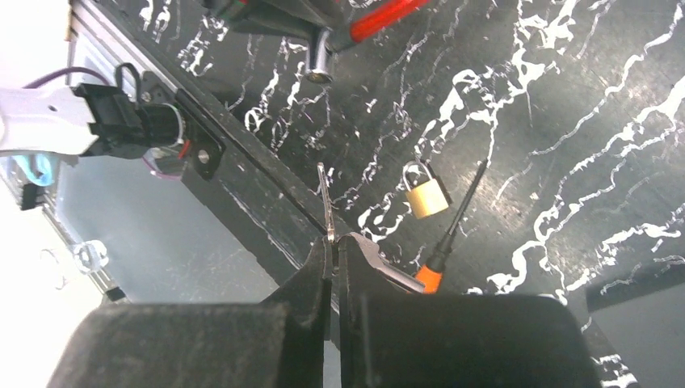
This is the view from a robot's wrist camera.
[INFO] foreground pick, the surface at [647, 161] vs the surface at [411, 105]: The surface at [647, 161].
[INFO] the surface at [67, 197] or the surface at [562, 232] farther away: The surface at [67, 197].
[INFO] the surface at [633, 285] distance to camera: 287 mm.
[INFO] distance the surface at [562, 232] to the surface at [647, 161]: 83 mm.
[INFO] estimated depth of the surface at [305, 256]: 474 mm.
[INFO] the surface at [54, 52] depth value: 639 mm.
[INFO] dist the surface at [305, 256] to the surface at [54, 52]: 616 mm.
